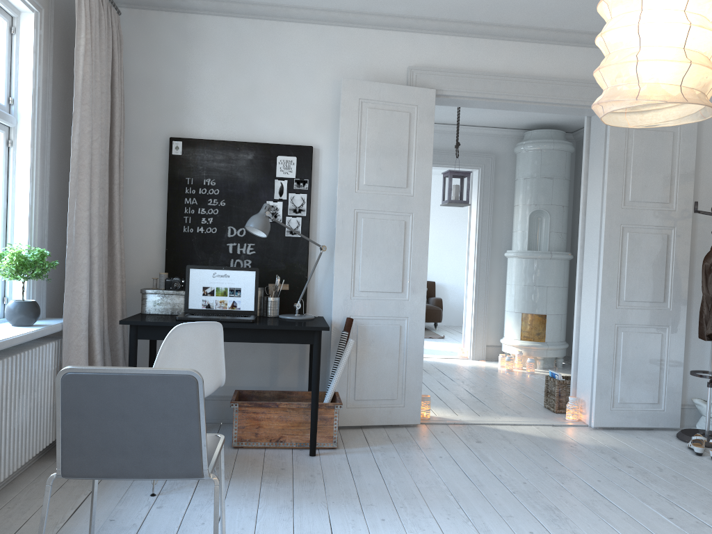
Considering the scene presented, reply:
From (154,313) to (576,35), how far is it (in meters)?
3.43

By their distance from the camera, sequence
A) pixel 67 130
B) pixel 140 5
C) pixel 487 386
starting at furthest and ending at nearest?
1. pixel 487 386
2. pixel 140 5
3. pixel 67 130

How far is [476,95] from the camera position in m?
4.33

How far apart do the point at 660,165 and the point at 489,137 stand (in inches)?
127

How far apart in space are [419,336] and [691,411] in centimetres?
216

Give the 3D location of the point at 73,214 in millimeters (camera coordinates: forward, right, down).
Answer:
(3236, -1484, -335)

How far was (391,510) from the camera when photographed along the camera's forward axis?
2838 mm

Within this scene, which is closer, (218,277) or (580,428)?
(218,277)

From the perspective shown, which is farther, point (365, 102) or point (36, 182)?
point (365, 102)

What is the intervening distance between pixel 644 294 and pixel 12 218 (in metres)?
4.08

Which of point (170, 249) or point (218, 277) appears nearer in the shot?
point (218, 277)

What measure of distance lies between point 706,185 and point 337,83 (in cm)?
282

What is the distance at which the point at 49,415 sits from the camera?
3213mm

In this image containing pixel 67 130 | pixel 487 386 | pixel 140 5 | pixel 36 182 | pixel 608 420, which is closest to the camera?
pixel 36 182

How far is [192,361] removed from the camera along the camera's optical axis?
295cm

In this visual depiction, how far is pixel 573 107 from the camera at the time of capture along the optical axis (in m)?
4.44

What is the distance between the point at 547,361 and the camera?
23.3 feet

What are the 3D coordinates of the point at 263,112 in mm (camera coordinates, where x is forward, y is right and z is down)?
(4201, -632, -1127)

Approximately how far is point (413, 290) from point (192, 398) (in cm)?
258

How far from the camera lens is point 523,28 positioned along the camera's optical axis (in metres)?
4.28

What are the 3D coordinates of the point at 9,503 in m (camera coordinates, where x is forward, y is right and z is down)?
(2.73, -1.54, 1.00)

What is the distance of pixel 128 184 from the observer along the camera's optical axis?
412 cm

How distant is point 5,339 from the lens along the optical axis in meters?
2.59
